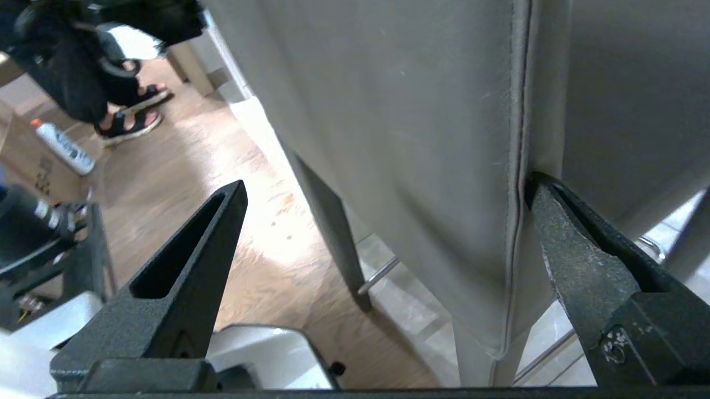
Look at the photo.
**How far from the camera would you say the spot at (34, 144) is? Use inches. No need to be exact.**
65 inches

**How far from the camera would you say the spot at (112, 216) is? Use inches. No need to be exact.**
62 inches

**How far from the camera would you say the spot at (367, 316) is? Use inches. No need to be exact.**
32 inches

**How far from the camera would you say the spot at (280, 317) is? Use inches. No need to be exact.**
35 inches

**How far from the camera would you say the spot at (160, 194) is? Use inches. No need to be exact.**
60 inches

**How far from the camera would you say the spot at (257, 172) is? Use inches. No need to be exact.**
51 inches

